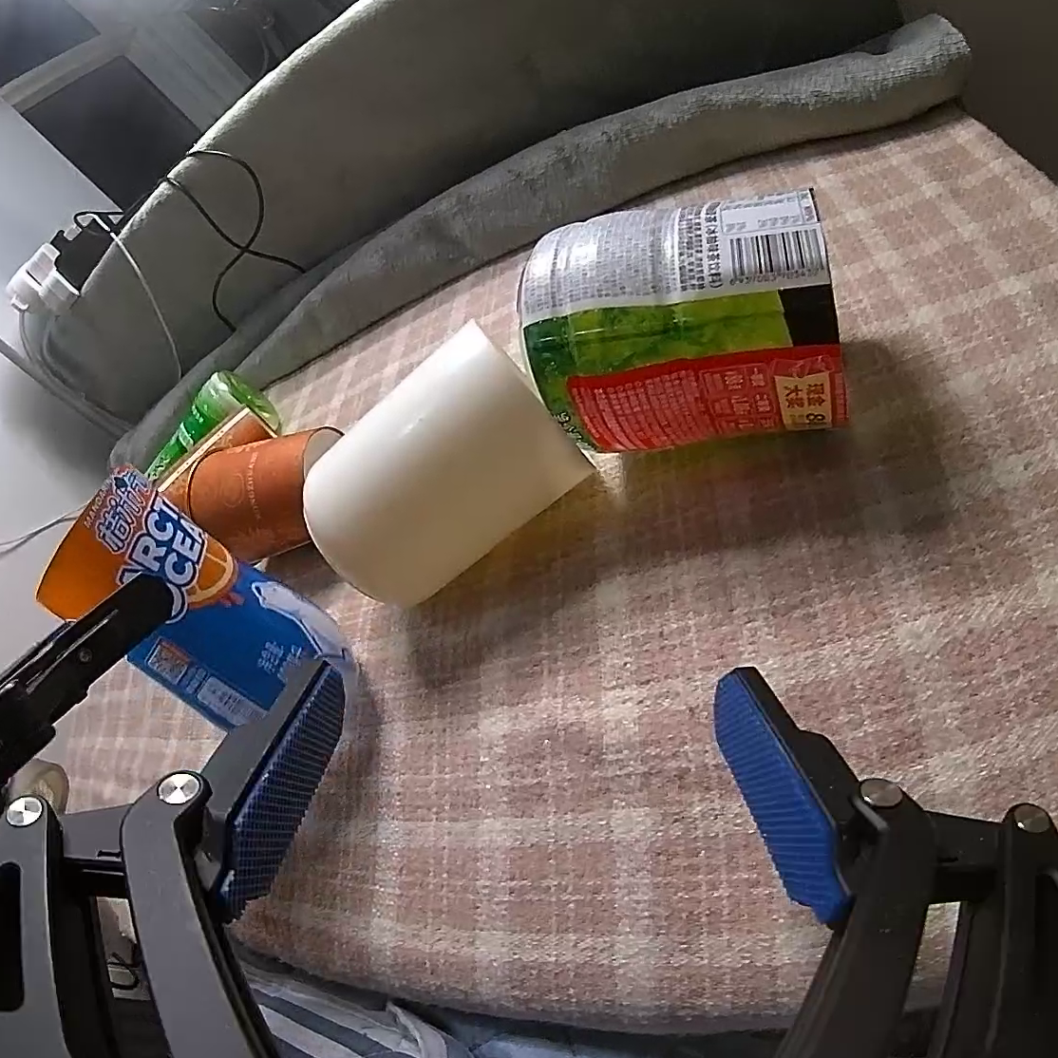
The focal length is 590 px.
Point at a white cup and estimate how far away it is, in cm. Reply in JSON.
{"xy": [460, 456], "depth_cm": 18.6}
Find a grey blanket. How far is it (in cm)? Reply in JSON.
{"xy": [592, 169], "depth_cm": 29.5}
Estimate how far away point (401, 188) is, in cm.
35.3
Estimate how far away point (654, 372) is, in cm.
15.7
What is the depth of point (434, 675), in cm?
21.6
